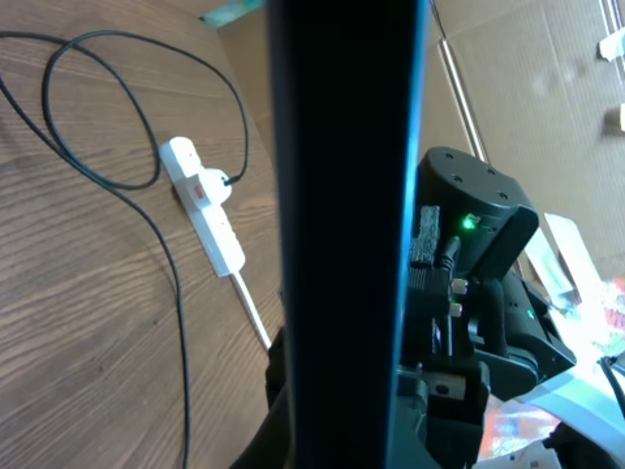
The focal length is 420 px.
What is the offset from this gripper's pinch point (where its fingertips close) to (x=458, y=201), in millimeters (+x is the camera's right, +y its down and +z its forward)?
(68, -51, 114)

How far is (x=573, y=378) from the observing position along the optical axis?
273mm

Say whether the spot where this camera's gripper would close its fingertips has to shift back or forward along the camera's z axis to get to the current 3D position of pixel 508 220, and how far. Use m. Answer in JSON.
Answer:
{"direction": "forward", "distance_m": 0.125}

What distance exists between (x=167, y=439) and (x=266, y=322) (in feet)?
0.924

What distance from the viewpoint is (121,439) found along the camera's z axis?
39.8 centimetres

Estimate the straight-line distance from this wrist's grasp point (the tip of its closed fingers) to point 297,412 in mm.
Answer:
38

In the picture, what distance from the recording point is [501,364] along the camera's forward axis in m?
0.236

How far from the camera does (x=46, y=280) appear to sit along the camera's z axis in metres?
0.385

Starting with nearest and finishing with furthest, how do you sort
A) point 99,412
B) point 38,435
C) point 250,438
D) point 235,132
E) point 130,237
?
point 250,438
point 38,435
point 99,412
point 130,237
point 235,132

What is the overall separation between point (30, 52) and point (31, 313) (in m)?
0.273

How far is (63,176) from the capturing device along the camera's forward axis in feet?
1.438

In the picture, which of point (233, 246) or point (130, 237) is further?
point (233, 246)

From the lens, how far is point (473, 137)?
884 millimetres

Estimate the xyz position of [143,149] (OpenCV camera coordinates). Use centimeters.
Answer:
(-22.0, -11.2, 57.1)

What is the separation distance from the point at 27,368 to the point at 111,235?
0.534 ft

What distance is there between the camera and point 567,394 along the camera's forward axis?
28.2 centimetres

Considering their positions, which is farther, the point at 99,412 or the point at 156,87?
the point at 156,87

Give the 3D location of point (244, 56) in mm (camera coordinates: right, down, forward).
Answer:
(-151, -397, 956)

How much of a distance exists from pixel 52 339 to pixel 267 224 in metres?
0.500

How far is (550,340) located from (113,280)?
1.330 ft

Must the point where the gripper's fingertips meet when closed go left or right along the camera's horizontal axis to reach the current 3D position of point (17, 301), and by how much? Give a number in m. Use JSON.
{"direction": "left", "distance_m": 0.243}

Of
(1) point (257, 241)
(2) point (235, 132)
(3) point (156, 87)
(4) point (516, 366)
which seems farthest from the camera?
(2) point (235, 132)

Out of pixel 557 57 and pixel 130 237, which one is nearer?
pixel 130 237

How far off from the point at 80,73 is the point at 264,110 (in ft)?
1.647

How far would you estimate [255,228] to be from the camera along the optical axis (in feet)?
2.584

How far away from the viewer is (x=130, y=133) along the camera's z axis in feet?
1.826

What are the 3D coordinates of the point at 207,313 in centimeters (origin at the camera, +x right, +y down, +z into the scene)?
(-13.9, 10.5, 57.6)
